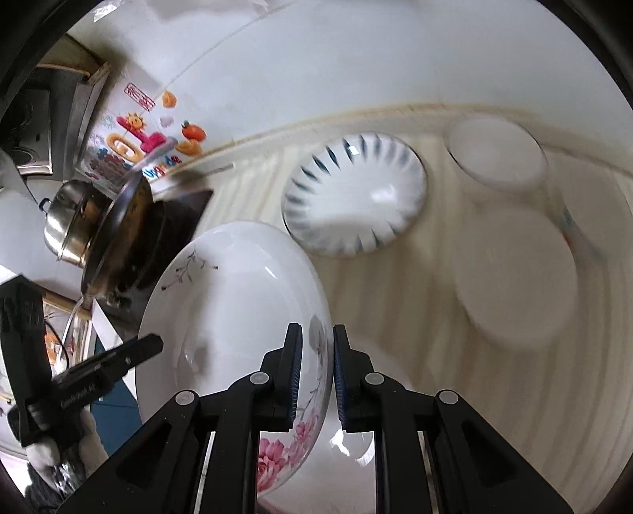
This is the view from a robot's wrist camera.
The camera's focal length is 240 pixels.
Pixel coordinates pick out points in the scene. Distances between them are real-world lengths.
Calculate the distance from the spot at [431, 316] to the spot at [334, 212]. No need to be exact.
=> 17 cm.
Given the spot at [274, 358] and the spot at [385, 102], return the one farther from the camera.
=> The spot at [385, 102].
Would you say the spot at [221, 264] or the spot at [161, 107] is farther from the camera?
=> The spot at [161, 107].
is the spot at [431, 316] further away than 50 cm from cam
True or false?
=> False.
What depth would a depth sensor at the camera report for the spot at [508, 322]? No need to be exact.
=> 17 cm.
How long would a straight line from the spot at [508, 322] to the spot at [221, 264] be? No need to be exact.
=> 26 cm.
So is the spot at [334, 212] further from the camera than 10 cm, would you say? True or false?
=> True.
